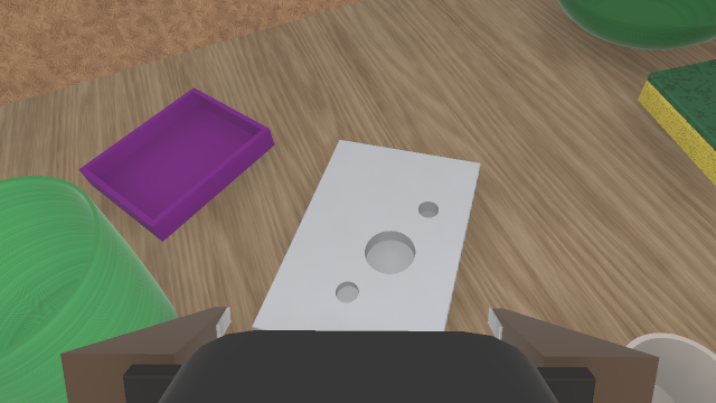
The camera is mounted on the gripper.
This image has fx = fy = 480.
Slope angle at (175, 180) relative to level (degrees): 0
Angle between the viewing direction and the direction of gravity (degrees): 38
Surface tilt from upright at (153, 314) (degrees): 2
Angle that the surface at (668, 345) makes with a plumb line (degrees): 0
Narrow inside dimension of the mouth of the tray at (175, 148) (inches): 3
